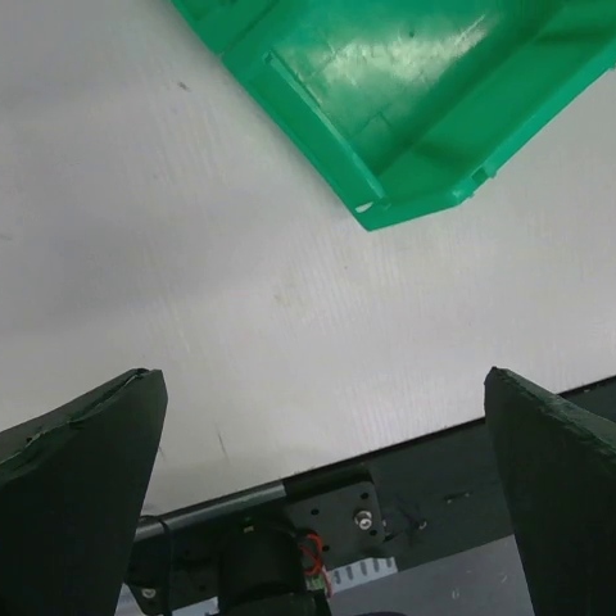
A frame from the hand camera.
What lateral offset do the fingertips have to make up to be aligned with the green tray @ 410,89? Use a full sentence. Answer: Compared with the fingertips, the green tray @ 410,89 sits off to the side by 47 millimeters to the right.
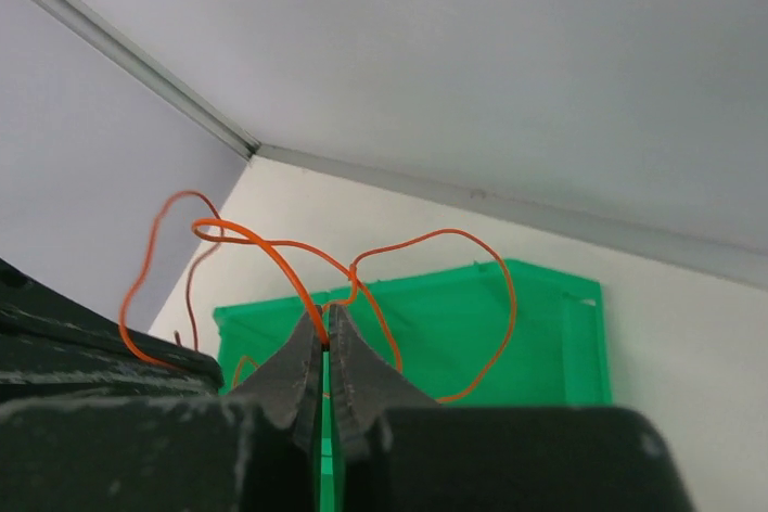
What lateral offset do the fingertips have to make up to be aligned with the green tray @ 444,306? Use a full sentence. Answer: Compared with the fingertips, the green tray @ 444,306 sits off to the side by 82 millimeters to the right.
